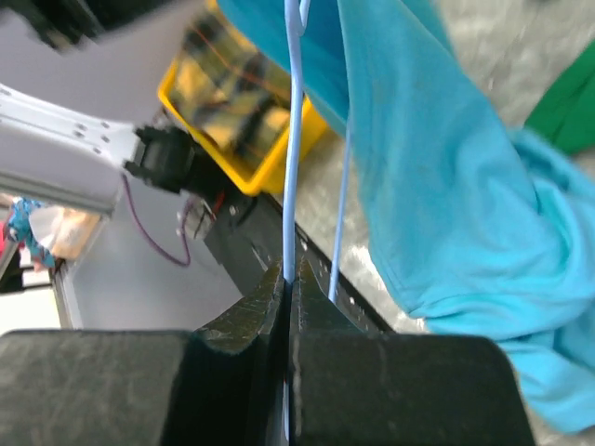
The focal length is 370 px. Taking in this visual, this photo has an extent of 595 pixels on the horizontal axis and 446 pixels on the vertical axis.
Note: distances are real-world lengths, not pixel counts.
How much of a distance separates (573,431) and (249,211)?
42.6 cm

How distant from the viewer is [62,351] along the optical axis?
0.108ft

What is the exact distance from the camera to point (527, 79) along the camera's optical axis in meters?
0.351

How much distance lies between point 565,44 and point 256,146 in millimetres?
341

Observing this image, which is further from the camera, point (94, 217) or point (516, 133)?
point (94, 217)

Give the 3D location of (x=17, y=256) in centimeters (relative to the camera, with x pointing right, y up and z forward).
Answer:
(-119.0, -14.7, 149.3)

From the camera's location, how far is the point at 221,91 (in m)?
0.572

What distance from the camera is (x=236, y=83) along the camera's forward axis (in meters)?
0.535

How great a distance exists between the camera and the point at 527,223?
0.262m

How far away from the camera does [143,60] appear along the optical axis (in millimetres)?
699

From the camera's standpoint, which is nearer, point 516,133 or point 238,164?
point 516,133

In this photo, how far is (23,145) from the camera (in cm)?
66.7

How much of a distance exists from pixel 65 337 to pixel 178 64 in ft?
2.241

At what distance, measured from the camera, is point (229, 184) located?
22.67 inches

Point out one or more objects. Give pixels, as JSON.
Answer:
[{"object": "wire", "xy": [294, 139]}, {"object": "t-shirt", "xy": [437, 186]}]

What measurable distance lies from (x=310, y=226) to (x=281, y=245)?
0.165 ft

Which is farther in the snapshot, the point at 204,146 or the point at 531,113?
the point at 204,146

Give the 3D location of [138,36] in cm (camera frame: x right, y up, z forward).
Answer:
(-30.9, 34.2, 66.8)
